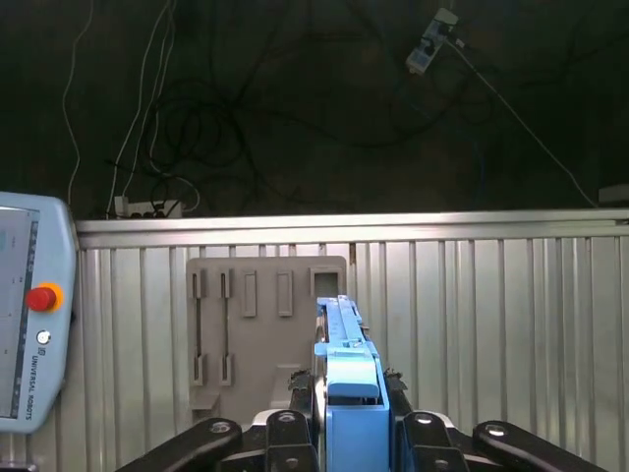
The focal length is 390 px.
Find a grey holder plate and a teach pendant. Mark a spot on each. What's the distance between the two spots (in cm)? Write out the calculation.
Grey holder plate: at (261, 335), depth: about 50.7 cm
Teach pendant: at (30, 325), depth: about 47.5 cm
Difference in the image plane: about 28.2 cm
Depth difference = 50.7 - 47.5 = 3.2 cm
Distance = sqrt(difference in the image plane^2 + depth difference^2) = sqrt(28.2^2 + 3.2^2) = 28.4 cm
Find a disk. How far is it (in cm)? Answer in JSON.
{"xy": [347, 345], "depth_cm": 16.3}
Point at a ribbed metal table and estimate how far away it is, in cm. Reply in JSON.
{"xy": [492, 325], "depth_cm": 51.7}
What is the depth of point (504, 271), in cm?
51.7
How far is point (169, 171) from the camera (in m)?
1.342
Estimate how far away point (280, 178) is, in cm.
133.4
